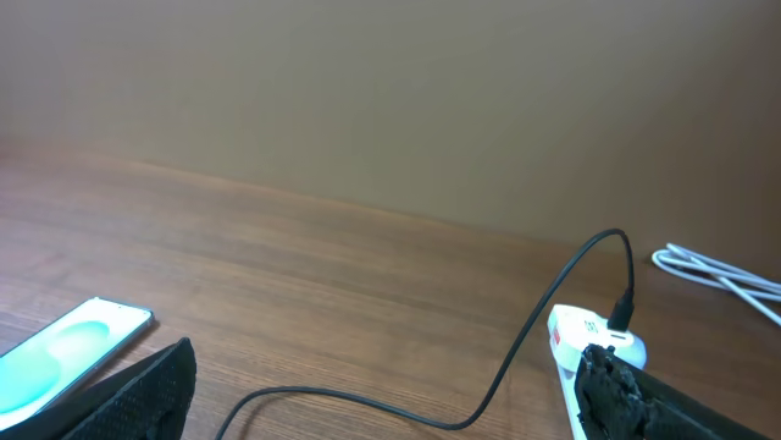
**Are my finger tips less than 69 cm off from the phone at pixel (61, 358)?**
Yes

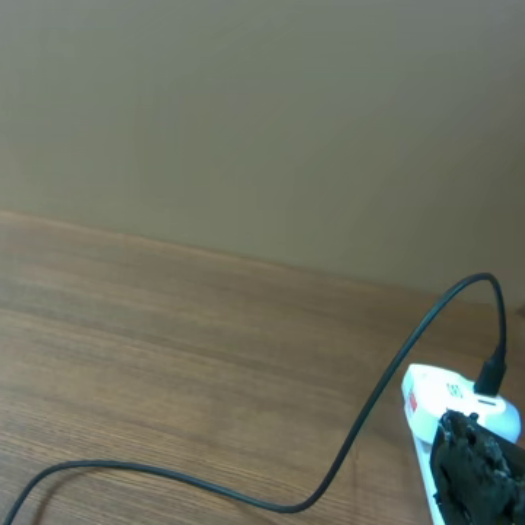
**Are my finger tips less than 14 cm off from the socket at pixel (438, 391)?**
No

